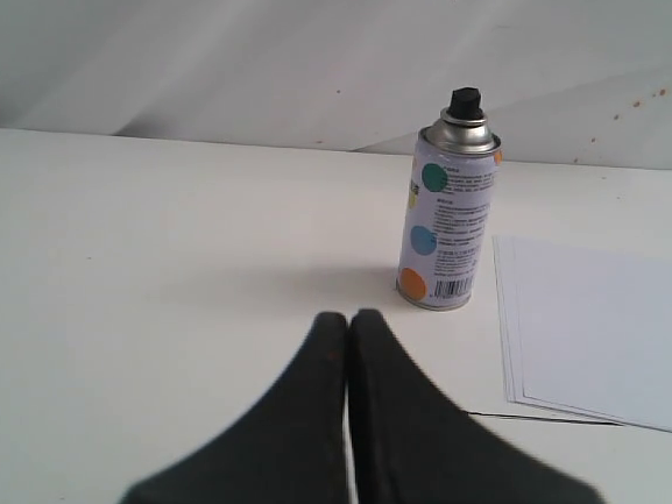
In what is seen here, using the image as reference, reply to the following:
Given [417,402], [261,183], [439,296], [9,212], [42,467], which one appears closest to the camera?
[417,402]

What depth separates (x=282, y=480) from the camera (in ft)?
0.211

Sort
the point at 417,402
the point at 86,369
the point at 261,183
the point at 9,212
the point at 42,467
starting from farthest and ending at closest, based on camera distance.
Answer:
the point at 261,183, the point at 9,212, the point at 86,369, the point at 42,467, the point at 417,402

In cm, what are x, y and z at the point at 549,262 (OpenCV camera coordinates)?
(18.7, 0.9, 50.4)

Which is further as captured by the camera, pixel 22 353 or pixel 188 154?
pixel 188 154

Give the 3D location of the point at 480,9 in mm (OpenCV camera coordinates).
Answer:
(151, -253, 589)

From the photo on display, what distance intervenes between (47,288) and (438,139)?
31.0 cm

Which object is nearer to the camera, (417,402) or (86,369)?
(417,402)

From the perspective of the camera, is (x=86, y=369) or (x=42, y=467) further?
(x=86, y=369)

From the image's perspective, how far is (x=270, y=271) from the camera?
1.551 feet

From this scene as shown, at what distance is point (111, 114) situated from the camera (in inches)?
26.92

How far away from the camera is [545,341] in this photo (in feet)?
1.370

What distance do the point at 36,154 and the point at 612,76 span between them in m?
0.639

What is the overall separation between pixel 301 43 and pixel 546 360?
415 mm

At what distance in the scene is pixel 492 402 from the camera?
36.7cm

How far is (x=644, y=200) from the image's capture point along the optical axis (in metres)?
0.618

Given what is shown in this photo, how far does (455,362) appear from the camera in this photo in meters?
0.394

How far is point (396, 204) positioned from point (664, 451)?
0.319 metres

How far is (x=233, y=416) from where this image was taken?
34.9cm

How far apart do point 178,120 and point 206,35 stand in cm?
11.2

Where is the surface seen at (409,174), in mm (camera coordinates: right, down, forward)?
(83, -89, 644)

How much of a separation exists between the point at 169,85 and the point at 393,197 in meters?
0.292

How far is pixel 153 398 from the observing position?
0.357m
